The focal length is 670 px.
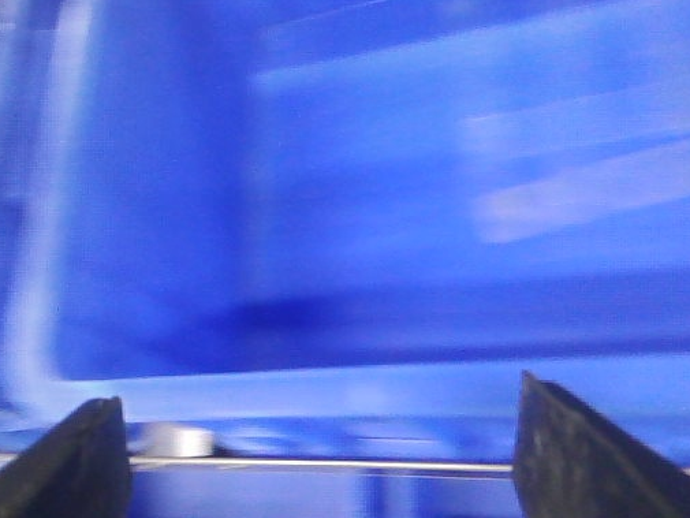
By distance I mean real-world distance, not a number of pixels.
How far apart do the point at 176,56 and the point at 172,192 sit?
0.080 meters

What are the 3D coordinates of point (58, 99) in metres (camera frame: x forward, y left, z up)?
(0.300, 0.130, 0.073)

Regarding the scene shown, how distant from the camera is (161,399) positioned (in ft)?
0.752

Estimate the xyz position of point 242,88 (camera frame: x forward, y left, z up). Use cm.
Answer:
(44.9, 6.9, 11.5)

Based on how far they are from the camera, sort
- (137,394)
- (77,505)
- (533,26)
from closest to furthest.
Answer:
(77,505) < (137,394) < (533,26)

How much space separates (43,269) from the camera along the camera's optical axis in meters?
0.269

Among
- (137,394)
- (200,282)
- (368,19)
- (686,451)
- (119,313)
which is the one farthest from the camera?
(368,19)

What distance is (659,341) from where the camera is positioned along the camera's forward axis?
34.2 cm

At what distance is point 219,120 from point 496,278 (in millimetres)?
190

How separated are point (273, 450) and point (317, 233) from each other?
0.140 m

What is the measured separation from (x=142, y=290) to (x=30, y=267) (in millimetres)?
57

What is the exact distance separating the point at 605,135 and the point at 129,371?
0.934 ft

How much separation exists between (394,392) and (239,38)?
326 mm

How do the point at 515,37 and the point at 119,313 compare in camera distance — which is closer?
the point at 119,313

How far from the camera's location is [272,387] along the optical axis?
217mm

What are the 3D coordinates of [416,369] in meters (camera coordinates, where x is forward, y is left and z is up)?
(0.204, -0.021, -0.033)

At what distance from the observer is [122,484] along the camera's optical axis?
0.110m

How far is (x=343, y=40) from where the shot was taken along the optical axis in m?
0.466

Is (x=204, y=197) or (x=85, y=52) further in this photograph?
(x=204, y=197)

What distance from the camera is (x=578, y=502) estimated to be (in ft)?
0.310

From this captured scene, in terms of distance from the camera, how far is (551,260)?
14.74 inches

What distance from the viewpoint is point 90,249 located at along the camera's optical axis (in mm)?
288

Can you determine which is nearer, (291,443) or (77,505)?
(77,505)
